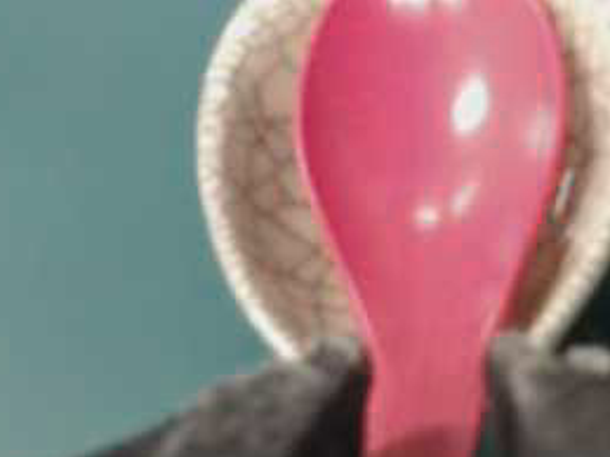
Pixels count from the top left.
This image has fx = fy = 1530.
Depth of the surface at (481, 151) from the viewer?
20.3 centimeters
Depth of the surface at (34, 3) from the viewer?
28.3 centimeters
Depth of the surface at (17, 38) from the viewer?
27.8 centimeters
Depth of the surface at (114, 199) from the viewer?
25.1 centimeters
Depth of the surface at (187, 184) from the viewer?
25.0 centimeters
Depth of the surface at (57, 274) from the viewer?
24.4 centimeters
